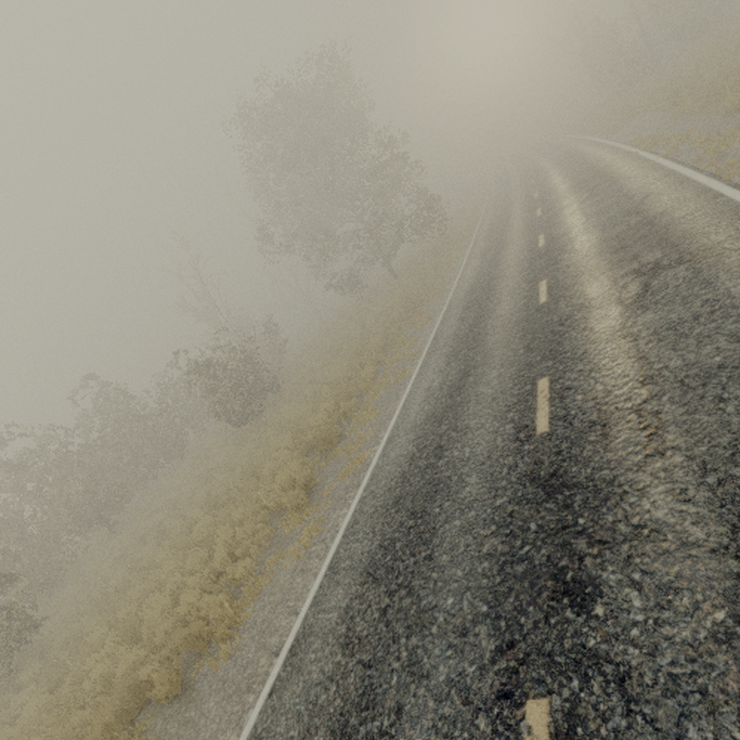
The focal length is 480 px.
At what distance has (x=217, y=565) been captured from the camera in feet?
31.7

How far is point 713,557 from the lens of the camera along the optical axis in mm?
3629

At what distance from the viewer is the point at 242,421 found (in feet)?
74.1

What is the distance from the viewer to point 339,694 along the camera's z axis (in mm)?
4735

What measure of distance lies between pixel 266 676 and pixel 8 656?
11483 mm

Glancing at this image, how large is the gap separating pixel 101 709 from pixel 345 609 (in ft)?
14.6

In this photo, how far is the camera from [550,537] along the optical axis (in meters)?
4.75

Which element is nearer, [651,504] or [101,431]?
[651,504]

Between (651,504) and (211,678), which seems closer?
(651,504)

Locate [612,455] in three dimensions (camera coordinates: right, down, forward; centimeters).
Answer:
(258, 93, 522)

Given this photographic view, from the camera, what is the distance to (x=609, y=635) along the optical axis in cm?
358

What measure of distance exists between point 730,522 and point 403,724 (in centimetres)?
312

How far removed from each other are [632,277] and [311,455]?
856 cm

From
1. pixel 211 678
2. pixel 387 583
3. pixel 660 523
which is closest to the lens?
pixel 660 523

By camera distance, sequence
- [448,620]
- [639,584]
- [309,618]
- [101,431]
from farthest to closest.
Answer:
1. [101,431]
2. [309,618]
3. [448,620]
4. [639,584]

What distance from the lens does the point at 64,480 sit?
2180 centimetres

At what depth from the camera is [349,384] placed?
1532cm

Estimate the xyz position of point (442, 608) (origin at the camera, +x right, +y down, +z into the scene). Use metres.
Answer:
(0.73, 2.47, 4.83)

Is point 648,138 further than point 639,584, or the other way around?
point 648,138

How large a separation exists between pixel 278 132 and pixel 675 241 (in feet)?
80.8

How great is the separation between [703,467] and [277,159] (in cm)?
3146

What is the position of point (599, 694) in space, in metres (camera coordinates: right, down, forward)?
(1.57, 2.24, 3.27)

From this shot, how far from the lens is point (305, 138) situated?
28235mm
